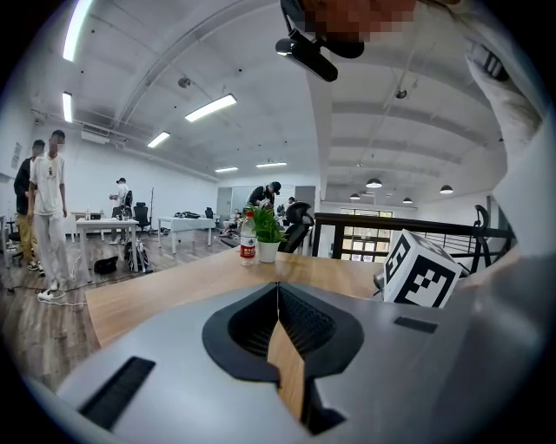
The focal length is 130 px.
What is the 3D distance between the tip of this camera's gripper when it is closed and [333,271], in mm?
481

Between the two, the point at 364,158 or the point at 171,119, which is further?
the point at 364,158

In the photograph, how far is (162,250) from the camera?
253.9 centimetres

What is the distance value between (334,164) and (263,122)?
331.4 cm

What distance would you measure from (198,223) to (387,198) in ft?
26.682

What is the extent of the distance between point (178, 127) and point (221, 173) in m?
3.096

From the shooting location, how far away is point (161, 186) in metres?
3.953

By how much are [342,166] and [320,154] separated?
353.6cm

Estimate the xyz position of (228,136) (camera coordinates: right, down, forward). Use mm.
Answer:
(-1697, -2933, 3972)

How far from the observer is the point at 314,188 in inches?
210.36

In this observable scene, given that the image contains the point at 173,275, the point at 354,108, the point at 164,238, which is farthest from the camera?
the point at 164,238

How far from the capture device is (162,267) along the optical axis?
177.5cm

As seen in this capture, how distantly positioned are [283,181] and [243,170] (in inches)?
78.39

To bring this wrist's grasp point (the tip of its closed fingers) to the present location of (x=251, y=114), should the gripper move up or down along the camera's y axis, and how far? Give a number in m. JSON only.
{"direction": "up", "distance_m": 2.905}

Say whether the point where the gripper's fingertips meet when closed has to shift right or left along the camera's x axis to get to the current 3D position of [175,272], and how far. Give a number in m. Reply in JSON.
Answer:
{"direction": "left", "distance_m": 0.357}

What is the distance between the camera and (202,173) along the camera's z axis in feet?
17.666

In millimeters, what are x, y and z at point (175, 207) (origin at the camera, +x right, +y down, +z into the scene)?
(-4223, -522, 4599)

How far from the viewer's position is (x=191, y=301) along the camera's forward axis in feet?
0.827

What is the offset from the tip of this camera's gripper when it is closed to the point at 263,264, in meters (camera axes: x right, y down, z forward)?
(-0.069, 0.139, 0.448)

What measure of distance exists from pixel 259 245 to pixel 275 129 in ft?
13.804

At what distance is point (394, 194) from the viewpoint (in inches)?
214.74

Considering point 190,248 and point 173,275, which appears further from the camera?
point 190,248

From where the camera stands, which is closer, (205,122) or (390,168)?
(205,122)

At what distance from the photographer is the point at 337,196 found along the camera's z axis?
20.431 feet

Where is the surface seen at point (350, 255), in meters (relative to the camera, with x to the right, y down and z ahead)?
(0.499, 0.241, 0.816)

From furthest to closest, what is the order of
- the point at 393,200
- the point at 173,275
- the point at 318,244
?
1. the point at 393,200
2. the point at 318,244
3. the point at 173,275

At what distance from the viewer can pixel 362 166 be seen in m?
4.689
